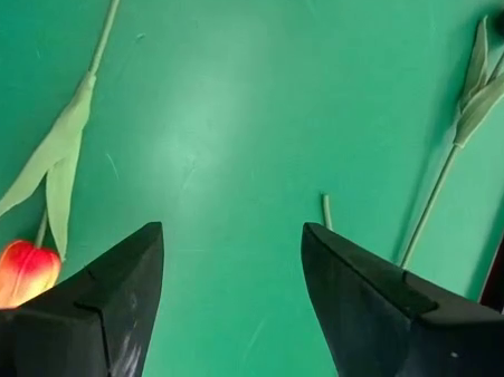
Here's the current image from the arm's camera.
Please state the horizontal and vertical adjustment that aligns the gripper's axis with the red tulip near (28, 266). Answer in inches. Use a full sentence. Aligning the claw with the red tulip near (28, 266) in the gripper's own frame takes 4.1 in to the left and 2.3 in down.
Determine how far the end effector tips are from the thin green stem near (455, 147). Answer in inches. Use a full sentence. Distance from the claw tips to the thin green stem near (455, 147) is estimated at 11.1 in.
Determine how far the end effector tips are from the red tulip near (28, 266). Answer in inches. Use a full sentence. Distance from the claw tips to the red tulip near (28, 266) is estimated at 5.5 in.
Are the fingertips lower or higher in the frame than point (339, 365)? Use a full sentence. In the frame, the fingertips appear higher than point (339, 365).
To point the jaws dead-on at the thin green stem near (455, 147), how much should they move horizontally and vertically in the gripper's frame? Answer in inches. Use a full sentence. Aligning the claw with the thin green stem near (455, 147) in the tool frame takes 8.0 in to the right and 1.0 in down.
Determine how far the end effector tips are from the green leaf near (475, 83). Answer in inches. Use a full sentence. Distance from the claw tips to the green leaf near (475, 83) is estimated at 12.2 in.
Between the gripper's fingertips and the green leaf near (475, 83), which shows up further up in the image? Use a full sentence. In the image, the green leaf near (475, 83) appears further up.
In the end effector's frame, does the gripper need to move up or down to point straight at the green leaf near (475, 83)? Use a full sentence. In the end effector's frame, pointing straight at the green leaf near (475, 83) requires the gripper to move up.
